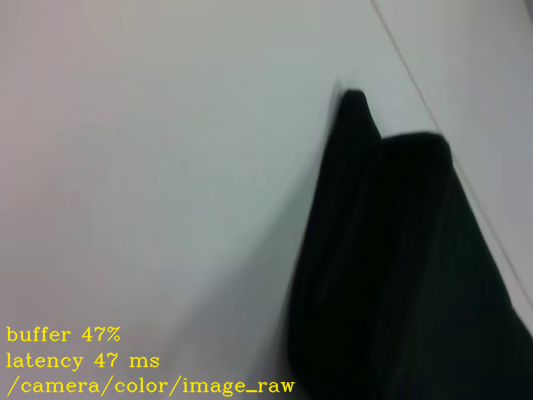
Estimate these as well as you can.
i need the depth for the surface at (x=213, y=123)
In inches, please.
~8.5 in
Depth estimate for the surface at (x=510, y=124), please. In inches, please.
~25.7 in
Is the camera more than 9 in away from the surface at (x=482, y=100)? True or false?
true
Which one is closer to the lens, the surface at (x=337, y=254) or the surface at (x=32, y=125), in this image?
the surface at (x=32, y=125)
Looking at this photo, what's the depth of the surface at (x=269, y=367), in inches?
~8.6 in
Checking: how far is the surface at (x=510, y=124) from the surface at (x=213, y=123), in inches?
~21.9 in
